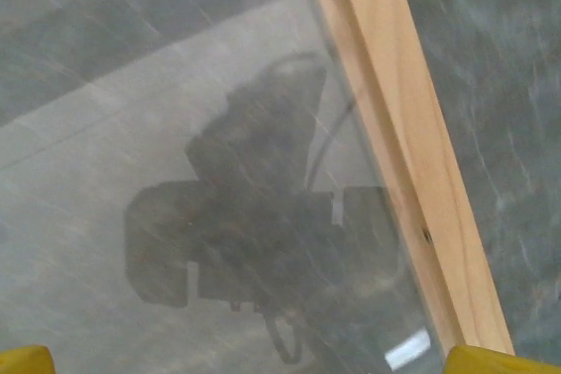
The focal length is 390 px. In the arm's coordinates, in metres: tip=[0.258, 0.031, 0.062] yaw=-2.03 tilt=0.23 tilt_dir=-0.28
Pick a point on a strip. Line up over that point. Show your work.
Strip: pixel (423, 163)
Where the gripper would land: (254, 282)
Error right in the image ≈ 0.056 m
Error up in the image ≈ 0.045 m
Image right, in the arm's axes = (cos(yaw), sin(yaw)) = (cos(-2.03), sin(-2.03)) = (-0.443, -0.896)
Image up, in the arm's axes = (-sin(yaw), cos(yaw)) = (0.896, -0.443)
Move = error right · image right + error up · image up = 0.056 · (-0.443, -0.896) + 0.045 · (0.896, -0.443) = (0.016, -0.070) m
Goal = tip + move = (0.258, 0.031) + (0.016, -0.070) = (0.274, -0.039) m
Distance to move = √(0.016² + (-0.070)²) = 0.072 m
Lined up to begin with (within 0.02 m)? 0.072 ≥ 0.02, so no
